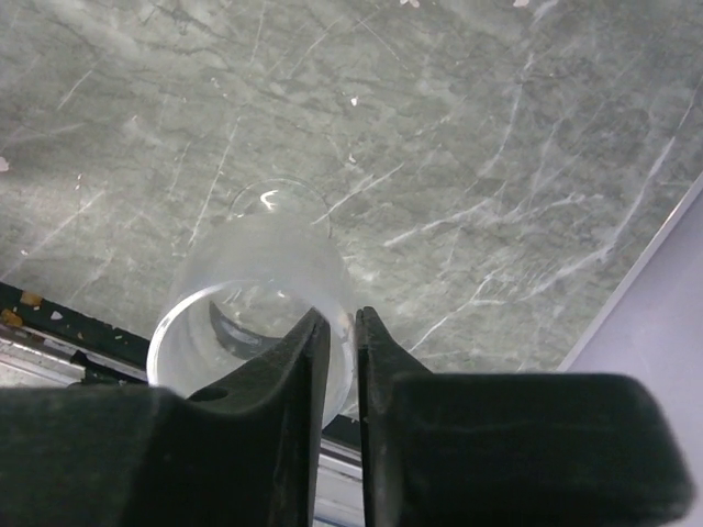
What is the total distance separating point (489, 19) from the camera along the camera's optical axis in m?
0.270

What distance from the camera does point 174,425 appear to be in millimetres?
32

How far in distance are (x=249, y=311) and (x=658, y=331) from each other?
321 millimetres

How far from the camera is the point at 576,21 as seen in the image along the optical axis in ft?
0.913

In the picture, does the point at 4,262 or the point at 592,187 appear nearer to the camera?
the point at 4,262

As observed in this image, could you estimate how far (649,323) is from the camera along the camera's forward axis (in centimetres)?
35.1

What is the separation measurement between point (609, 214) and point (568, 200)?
1.50 inches

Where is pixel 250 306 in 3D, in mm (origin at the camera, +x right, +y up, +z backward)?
(-74, -32, -293)

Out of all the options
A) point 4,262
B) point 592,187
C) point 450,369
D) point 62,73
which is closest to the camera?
point 62,73

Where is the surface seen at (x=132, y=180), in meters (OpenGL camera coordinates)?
(-0.143, 0.050, -0.270)

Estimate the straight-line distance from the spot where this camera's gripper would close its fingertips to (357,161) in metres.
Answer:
0.160

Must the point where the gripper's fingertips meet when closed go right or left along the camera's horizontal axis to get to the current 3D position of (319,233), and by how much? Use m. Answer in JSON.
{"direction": "left", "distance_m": 0.025}

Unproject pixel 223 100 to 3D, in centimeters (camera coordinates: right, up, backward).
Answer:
(-8.3, 9.8, -26.3)

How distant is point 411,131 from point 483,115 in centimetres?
5.1

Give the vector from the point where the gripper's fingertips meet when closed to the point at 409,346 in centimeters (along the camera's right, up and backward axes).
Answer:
(4.2, -5.0, -18.8)

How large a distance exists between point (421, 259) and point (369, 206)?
0.056m

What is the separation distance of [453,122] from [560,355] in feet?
0.710

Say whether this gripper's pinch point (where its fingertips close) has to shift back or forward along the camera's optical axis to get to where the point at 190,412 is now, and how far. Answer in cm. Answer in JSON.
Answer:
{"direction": "back", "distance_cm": 11.6}

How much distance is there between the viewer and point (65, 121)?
254mm

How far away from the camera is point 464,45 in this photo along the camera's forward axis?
273 mm

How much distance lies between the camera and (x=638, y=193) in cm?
32.5

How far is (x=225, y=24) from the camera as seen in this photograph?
25.0 cm

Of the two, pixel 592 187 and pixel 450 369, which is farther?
pixel 450 369

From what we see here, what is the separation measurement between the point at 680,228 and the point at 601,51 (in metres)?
0.160

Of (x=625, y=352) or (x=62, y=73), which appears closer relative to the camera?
(x=62, y=73)

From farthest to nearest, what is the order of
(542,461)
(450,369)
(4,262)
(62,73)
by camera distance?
1. (450,369)
2. (4,262)
3. (62,73)
4. (542,461)

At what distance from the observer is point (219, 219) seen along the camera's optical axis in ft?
0.935
